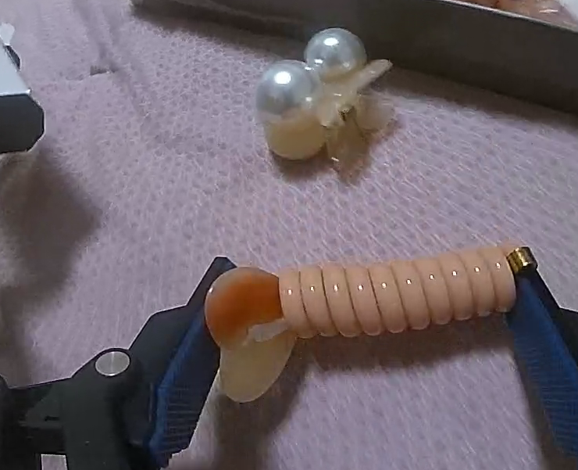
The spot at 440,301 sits 10.3 cm from the camera.
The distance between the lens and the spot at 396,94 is 16.4 cm.
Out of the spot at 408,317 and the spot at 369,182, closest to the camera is the spot at 408,317.
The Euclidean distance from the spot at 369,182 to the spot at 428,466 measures 8.8 cm.
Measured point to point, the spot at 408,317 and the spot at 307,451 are 4.7 cm apart.
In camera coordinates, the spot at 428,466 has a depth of 10.9 cm.
